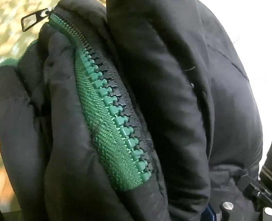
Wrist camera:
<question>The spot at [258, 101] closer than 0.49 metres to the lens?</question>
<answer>No.</answer>
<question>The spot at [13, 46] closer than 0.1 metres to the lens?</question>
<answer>No.</answer>
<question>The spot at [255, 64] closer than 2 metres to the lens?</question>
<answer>Yes.</answer>
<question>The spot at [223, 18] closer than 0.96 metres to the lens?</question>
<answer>No.</answer>
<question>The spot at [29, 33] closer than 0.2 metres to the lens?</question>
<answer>No.</answer>
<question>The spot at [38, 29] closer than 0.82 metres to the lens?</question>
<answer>Yes.</answer>
